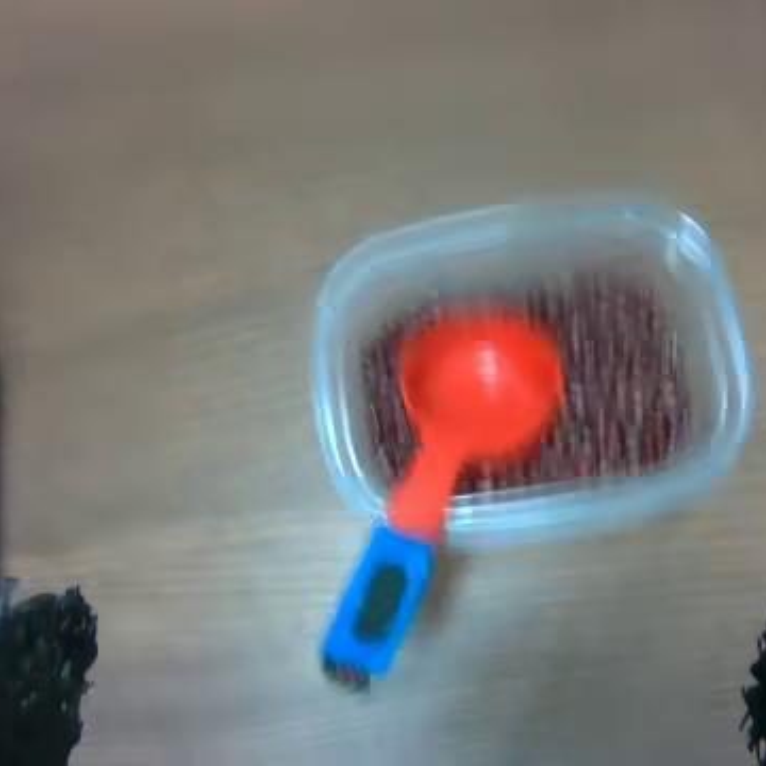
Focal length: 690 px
Give me the side offset to the orange scoop, measured from the fingertips. (Unit: m) Use signs: + is left.
-0.021

How far should I advance the hand so its fingertips are level with the orange scoop in m?
0.197

How far am I from the container at pixel (496, 247), measured at the fingertips in m?
0.203

